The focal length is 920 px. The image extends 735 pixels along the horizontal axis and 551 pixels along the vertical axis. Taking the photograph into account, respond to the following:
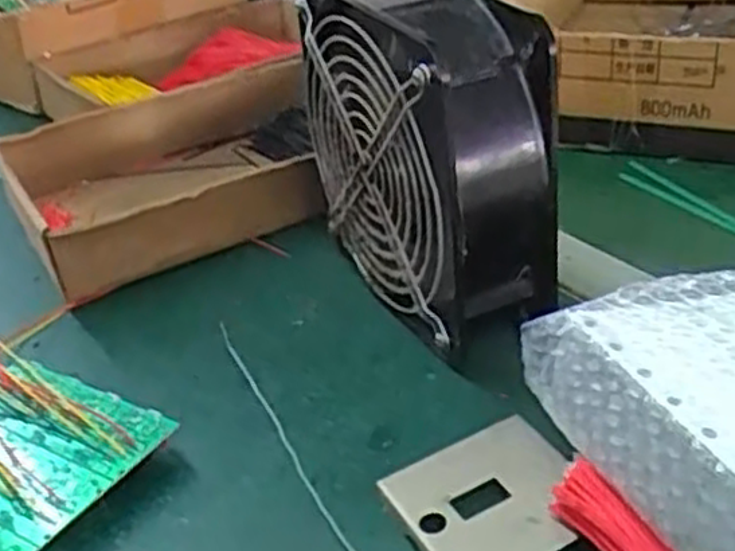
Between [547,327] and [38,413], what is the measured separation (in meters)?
0.216

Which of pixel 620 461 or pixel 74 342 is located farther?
pixel 74 342

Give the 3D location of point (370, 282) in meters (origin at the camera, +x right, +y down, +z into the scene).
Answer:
(0.002, 0.004, 0.465)

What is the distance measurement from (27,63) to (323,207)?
32.7cm

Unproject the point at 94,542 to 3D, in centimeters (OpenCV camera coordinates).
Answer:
(-10.1, 10.0, 35.0)

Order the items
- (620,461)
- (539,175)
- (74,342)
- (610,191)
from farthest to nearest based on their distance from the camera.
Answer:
1. (610,191)
2. (74,342)
3. (539,175)
4. (620,461)

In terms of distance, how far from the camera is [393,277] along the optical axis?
0.431m

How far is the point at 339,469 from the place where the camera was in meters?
0.362

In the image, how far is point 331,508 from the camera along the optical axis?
34.5 centimetres

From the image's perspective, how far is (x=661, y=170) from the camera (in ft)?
1.865

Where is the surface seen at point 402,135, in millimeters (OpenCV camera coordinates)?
(14, -57, 369)

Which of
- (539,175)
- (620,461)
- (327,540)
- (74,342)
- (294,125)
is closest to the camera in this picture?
(620,461)

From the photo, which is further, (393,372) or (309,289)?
(309,289)

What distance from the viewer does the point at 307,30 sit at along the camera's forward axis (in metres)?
0.433

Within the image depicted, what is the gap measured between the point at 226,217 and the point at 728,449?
31.5 cm

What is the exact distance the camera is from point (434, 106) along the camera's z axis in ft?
1.117

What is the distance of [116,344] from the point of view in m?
0.457

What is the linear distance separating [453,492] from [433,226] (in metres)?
0.108

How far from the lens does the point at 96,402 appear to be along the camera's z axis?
0.391m

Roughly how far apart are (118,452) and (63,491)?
0.080 ft

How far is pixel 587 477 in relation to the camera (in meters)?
0.305

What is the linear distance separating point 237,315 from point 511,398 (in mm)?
152

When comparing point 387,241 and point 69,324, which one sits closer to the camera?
point 387,241
